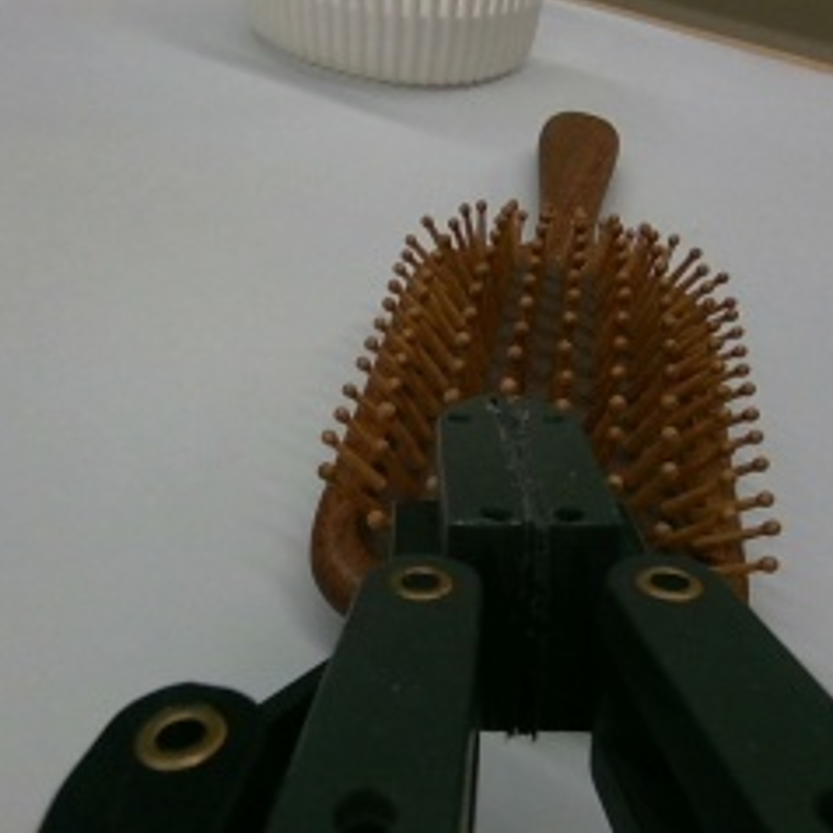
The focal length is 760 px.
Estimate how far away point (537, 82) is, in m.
0.362
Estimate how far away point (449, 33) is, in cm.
32.5
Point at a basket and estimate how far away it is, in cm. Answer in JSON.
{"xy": [397, 33], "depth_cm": 32.1}
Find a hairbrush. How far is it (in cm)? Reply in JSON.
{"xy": [572, 337], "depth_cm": 18.7}
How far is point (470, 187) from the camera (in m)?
0.278
